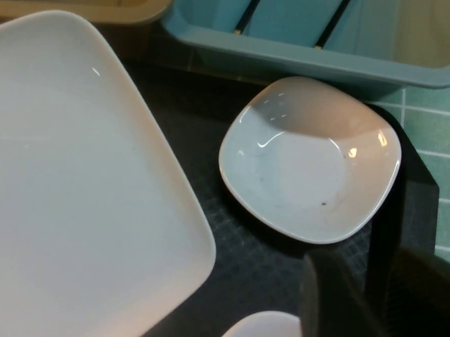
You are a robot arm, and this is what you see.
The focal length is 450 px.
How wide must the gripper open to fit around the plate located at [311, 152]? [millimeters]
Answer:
126 mm
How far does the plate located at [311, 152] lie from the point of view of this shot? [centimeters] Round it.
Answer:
38 cm
